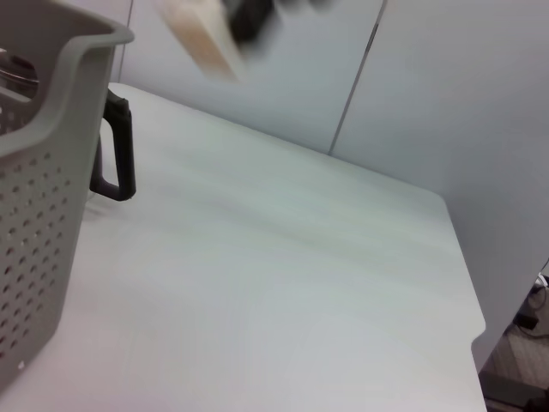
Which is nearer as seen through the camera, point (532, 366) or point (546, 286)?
point (532, 366)

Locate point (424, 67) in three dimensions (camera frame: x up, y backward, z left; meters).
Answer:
(0.215, -0.797, -0.235)

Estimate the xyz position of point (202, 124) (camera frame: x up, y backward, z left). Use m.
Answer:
(0.135, -0.822, 0.103)

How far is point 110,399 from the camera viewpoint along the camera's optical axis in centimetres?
30.4

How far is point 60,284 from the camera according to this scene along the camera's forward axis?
300 mm

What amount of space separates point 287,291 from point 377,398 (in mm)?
124

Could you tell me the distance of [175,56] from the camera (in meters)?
0.86

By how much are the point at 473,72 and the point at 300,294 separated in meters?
0.51

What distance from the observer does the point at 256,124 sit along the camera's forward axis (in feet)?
2.88

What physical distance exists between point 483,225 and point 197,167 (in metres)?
0.50

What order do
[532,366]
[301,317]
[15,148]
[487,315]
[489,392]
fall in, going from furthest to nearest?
[532,366]
[489,392]
[487,315]
[301,317]
[15,148]

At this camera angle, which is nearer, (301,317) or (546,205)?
(301,317)

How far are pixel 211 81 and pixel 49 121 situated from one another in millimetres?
670

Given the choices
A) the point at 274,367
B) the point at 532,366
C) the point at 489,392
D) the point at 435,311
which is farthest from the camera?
the point at 532,366

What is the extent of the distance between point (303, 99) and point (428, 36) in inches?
8.16

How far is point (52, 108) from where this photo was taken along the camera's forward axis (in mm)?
219

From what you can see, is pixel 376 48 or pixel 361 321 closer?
pixel 361 321

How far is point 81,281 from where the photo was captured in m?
0.39

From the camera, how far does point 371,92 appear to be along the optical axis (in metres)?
0.82

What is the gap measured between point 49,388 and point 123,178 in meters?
0.21

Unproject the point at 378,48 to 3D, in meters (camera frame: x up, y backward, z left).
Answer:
(0.245, -0.799, -0.167)

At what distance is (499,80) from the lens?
78.2cm

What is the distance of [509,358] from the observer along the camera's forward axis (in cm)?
186.9
